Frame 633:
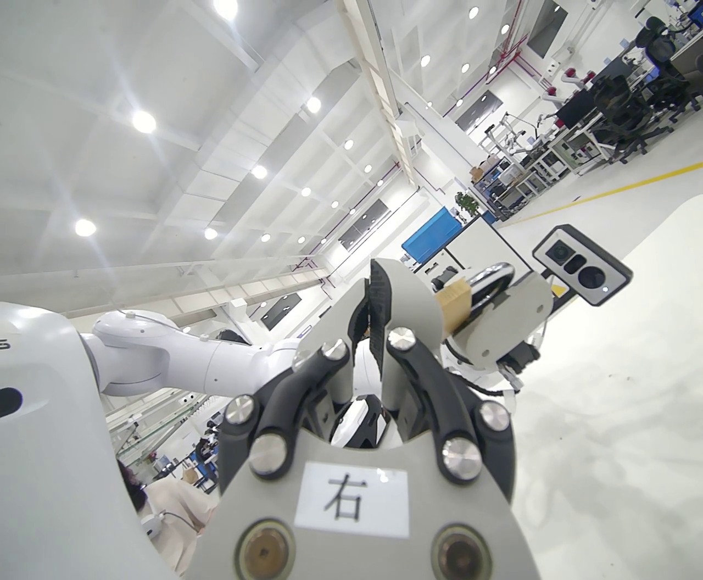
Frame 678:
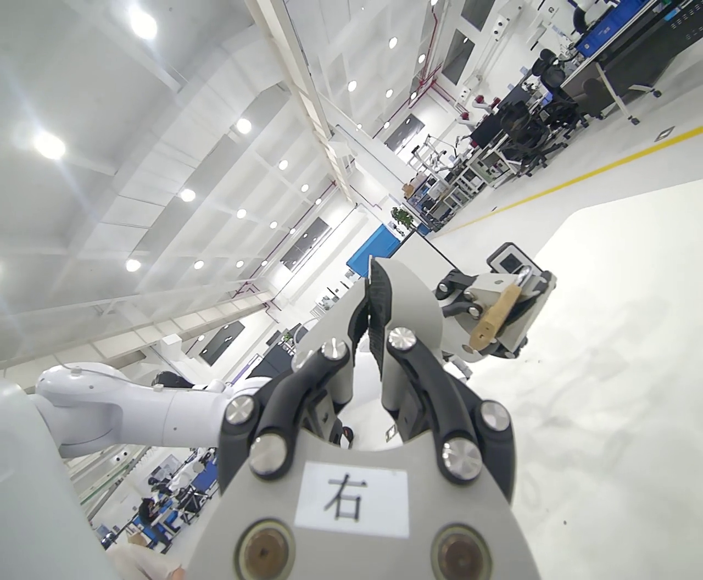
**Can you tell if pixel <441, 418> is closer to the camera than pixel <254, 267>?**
yep

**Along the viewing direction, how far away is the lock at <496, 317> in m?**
0.16 m

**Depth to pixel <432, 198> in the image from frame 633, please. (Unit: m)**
6.38 m

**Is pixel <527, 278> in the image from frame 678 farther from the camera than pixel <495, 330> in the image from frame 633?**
nope

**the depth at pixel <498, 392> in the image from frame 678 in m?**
0.40 m

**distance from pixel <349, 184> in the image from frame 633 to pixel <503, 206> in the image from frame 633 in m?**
3.41 m

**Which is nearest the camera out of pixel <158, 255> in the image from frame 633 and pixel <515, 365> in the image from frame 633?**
pixel <515, 365> in the image from frame 633

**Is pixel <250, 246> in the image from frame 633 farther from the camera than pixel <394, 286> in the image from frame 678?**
yep

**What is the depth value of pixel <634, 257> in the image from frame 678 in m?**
0.35 m

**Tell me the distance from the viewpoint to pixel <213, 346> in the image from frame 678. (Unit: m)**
5.69 m

